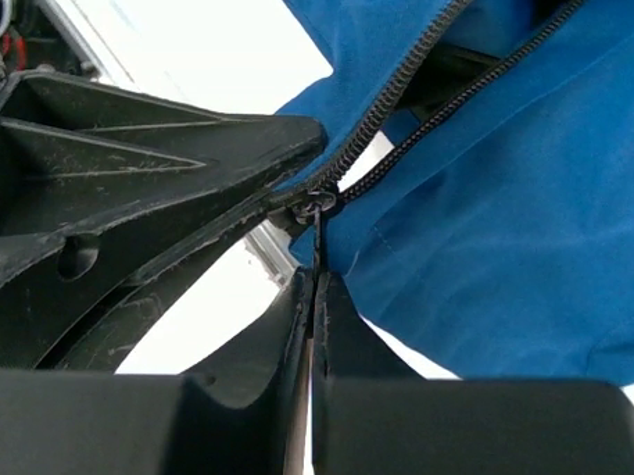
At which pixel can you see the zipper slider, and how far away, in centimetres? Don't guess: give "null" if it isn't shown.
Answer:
(315, 207), 15.1 cm
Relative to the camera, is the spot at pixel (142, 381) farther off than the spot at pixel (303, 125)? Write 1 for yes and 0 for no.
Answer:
0
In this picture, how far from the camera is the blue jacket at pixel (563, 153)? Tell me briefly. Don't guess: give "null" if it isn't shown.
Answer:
That's 25.0 cm.
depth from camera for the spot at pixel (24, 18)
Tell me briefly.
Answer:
Looks like 42.8 cm.
